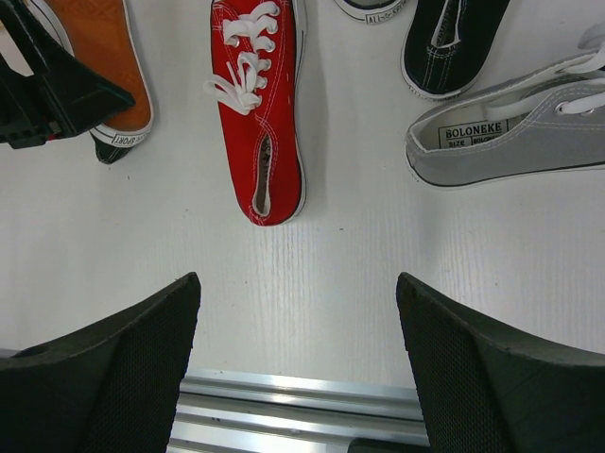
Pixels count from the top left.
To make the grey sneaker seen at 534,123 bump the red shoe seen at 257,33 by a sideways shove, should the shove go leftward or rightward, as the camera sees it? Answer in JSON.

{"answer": "leftward"}

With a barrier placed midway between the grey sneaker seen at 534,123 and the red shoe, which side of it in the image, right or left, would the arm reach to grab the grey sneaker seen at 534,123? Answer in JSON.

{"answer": "right"}

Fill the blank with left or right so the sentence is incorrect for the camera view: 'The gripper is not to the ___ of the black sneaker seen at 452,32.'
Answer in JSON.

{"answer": "left"}

